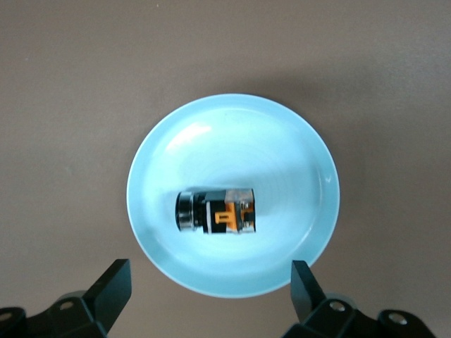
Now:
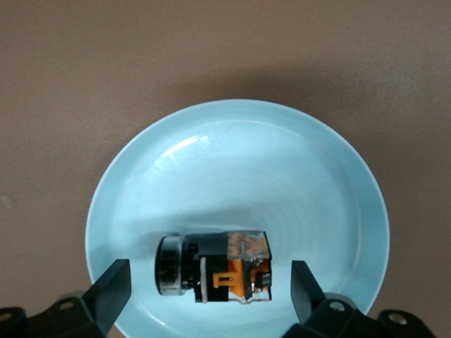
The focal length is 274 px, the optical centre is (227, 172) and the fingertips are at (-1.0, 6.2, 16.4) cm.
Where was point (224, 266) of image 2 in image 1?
[223, 208]
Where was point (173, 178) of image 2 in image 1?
[186, 151]
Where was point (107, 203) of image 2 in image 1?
[141, 169]
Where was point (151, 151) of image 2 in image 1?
[170, 132]
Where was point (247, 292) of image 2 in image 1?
[239, 226]
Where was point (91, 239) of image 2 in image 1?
[130, 195]
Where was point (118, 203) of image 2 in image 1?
[148, 170]
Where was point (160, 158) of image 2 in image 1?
[176, 137]
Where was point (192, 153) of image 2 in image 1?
[199, 133]
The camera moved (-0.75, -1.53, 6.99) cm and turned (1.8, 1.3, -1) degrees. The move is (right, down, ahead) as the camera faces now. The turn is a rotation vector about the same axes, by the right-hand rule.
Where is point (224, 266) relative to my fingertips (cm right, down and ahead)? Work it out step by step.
Same point in image 1: (223, 208)
Lens distortion: small
Without the rotation = (223, 208) rotated by (-1.8, -1.3, 1) degrees = (216, 217)
Parallax in y = 217 − 266 = -49 px
Pixels from centre = 217 − 172 = 45 px
Depth = (focal length × move down − pixels from centre × move ahead) / parallax = (274 × (-1.53) − 45 × 6.99) / (-49) = (-419.22 − 314.55) / (-49) = -733.77 / (-49) = 15.0 cm
Right of the camera = (x − centre x) × depth / focal length = (224 − 227) × 15.0 / 274 = -0.2 cm
Down from the camera = (y − centre y) × depth / focal length = (266 − 172) × 15.0 / 274 = 5.1 cm
Offset = (right, down, depth) − fingertips = (-0.2, 5.1, 15.0) − (-1.0, 6.2, 16.4) = (0.8, -1.1, -1.4) cm
Would the fingertips close on that exact spot? maybe
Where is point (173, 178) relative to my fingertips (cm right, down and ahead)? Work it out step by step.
Same point in image 1: (186, 151)
Lens distortion: small
Without the rotation = (186, 151) rotated by (-1.8, -1.3, 1) degrees = (180, 159)
Parallax in y = 159 − 178 = -19 px
Pixels from centre = 159 − 172 = -13 px
Depth = (focal length × move down − pixels from centre × move ahead) / parallax = (274 × (-1.53) − (-13) × 6.99) / (-19) = (-419.22 − (-90.87)) / (-19) = -328.35 / (-19) = 17.3 cm
Right of the camera = (x − centre x) × depth / focal length = (173 − 227) × 17.3 / 274 = -3.4 cm
Down from the camera = (y − centre y) × depth / focal length = (178 − 172) × 17.3 / 274 = 0.4 cm
Offset = (right, down, depth) − fingertips = (-3.4, 0.4, 17.3) − (-1.0, 6.2, 16.4) = (-2.4, -5.8, 0.9) cm
Would the fingertips close on that exact spot? no
